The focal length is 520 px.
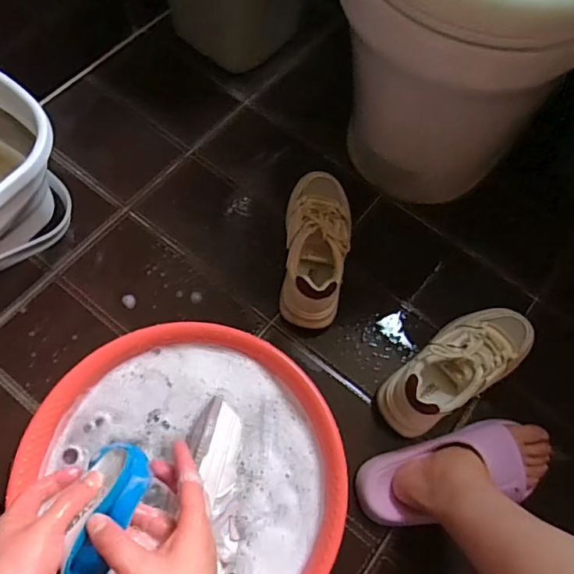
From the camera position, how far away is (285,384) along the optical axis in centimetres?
63.4

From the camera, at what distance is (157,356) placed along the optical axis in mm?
643

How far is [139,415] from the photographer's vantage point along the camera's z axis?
2.044 feet

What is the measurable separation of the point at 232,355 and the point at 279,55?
0.646m

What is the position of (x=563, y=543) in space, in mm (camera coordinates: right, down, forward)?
(245, 227, 458)

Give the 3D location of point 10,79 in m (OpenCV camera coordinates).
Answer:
(-0.363, -0.272, 0.678)

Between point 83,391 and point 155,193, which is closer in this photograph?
point 83,391

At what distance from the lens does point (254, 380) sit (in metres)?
0.637

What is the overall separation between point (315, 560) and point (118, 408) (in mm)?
285

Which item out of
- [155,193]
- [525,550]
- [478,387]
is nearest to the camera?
[525,550]

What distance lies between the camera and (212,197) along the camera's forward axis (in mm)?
867

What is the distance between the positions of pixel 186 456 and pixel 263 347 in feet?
0.725

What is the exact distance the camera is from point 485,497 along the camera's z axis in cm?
56.2

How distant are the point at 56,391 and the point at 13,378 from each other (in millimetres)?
168

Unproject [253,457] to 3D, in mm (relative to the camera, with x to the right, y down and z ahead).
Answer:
(-39, 202, 612)

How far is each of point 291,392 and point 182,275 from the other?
27.6 cm

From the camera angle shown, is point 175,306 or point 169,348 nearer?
point 169,348

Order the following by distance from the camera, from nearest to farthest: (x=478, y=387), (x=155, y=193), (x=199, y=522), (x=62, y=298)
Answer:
(x=199, y=522), (x=478, y=387), (x=62, y=298), (x=155, y=193)

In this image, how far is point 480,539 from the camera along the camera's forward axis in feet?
1.725

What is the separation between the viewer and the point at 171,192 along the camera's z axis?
861 millimetres

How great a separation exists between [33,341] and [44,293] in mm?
70

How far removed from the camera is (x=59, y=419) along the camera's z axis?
60.1 centimetres

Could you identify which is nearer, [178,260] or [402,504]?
[402,504]
